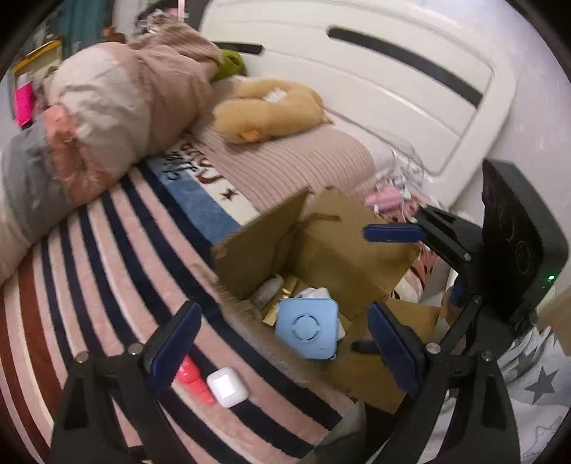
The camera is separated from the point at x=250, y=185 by forty-four centimetres.
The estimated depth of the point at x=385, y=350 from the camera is nine centimetres.
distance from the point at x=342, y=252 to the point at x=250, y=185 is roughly twenty-five centimetres
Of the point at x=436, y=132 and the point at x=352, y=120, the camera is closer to the point at x=436, y=132.
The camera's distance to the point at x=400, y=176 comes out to fifty-five centimetres.
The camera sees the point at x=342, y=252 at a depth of twenty-seven centimetres.
